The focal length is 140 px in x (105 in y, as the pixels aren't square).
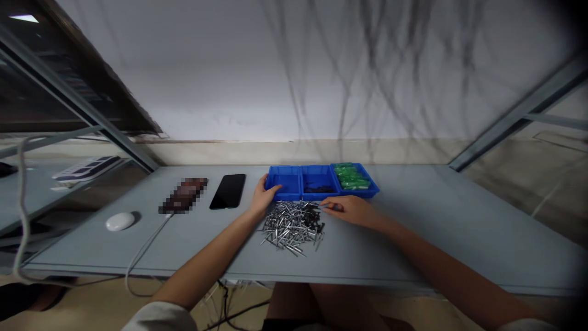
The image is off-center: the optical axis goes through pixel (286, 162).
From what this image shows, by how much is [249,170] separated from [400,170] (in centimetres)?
53.9

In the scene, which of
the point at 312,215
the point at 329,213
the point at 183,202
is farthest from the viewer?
the point at 183,202

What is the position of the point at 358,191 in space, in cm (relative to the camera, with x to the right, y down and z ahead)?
(18.3, 9.9, 35.8)

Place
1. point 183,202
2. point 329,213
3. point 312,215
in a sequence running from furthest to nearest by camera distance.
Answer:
point 183,202 → point 312,215 → point 329,213

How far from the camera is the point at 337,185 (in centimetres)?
37.3

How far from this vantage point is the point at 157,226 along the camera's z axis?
34.4cm

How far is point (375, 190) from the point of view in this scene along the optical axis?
357mm

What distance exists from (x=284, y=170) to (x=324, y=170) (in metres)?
0.13

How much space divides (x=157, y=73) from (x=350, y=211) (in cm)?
66.8

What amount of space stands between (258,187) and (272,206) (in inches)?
2.99

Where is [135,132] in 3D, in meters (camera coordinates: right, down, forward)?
(-0.540, -0.139, 0.504)

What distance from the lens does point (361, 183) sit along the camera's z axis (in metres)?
0.35

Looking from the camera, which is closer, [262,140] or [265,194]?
[265,194]

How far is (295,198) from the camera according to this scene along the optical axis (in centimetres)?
36.8

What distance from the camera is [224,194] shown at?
41.8cm

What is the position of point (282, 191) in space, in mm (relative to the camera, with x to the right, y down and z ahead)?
(-12, 112, 415)

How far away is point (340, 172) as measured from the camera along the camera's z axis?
1.376ft

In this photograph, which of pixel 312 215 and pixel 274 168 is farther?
pixel 274 168

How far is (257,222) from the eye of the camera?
12.38 inches

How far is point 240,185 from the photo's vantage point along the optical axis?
44.8cm

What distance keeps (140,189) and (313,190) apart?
1.918 ft

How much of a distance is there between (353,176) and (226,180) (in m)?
0.40
